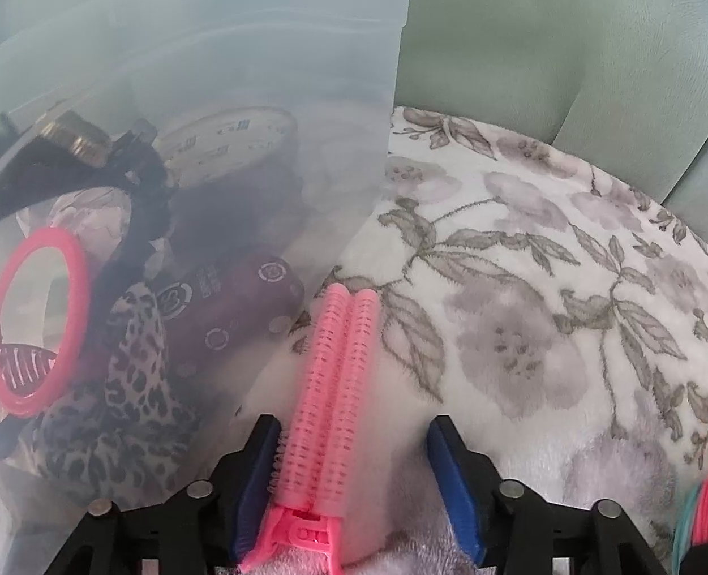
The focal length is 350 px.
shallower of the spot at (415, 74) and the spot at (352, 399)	spot at (352, 399)
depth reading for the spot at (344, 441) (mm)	100
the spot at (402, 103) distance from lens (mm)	257
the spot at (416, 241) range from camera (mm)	175
